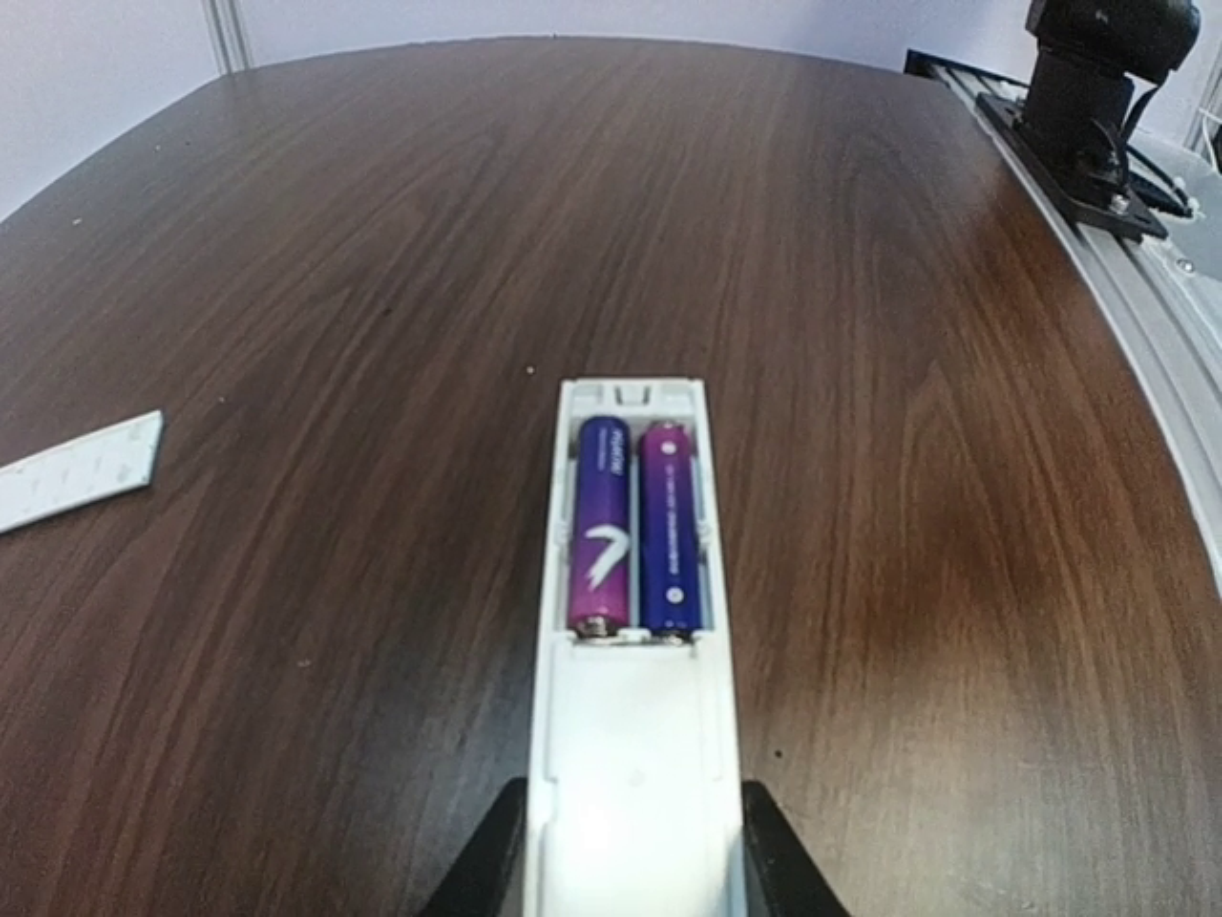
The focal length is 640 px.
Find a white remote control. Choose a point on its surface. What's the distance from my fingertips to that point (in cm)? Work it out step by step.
Where the fingertips would meet: at (634, 811), depth ≈ 9.3 cm
White remote control: at (634, 767), depth ≈ 8.2 cm
Ahead = object depth − fingertip depth = 8.2 − 9.3 = -1.1 cm
Right of the fingertips ≈ 0.0 cm
Down from the fingertips ≈ -1.4 cm
Distance = √(ahead² + right² + down²) = √((-1.1)² + 0.0² + (-1.4)²) = 1.8 cm
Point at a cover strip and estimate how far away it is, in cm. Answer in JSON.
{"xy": [73, 472], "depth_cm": 14.2}
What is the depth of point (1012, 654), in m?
0.113
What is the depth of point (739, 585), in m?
0.126
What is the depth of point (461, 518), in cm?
13.6
